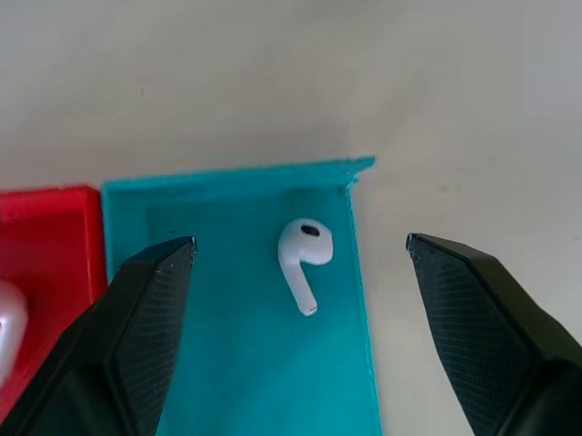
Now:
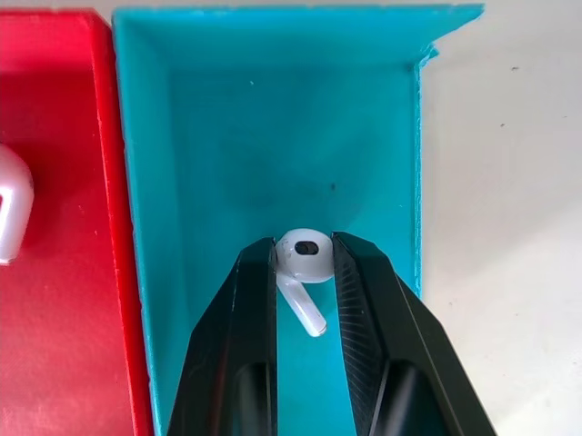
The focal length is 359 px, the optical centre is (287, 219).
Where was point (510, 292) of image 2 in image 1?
hidden
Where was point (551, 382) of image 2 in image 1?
out of view
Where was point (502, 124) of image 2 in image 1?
hidden
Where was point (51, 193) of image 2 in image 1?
[43, 315]
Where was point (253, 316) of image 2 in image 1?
on the gripper
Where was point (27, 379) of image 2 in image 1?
out of view
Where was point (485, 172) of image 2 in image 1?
hidden
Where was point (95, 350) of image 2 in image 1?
out of view
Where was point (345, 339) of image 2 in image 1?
on the gripper
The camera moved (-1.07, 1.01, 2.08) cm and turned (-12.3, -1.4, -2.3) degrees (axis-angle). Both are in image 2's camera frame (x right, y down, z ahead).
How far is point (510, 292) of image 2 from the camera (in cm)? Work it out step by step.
In image 1: hidden, so can't triangulate
Estimated depth ~ 12.3 cm
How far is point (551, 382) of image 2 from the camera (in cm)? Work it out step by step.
In image 1: out of view, so can't triangulate
Estimated depth ~ 12.9 cm
